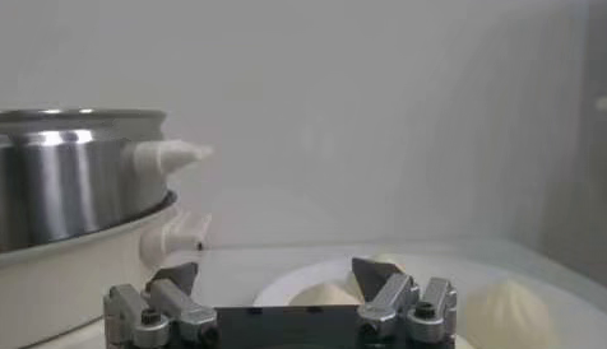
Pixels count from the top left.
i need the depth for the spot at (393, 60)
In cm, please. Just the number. 67.7
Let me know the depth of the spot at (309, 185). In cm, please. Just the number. 68.8
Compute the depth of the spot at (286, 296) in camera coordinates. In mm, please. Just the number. 481
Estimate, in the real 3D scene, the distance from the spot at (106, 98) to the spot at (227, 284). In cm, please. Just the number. 37.2
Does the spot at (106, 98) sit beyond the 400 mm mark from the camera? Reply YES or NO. YES
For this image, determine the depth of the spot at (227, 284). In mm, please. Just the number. 548
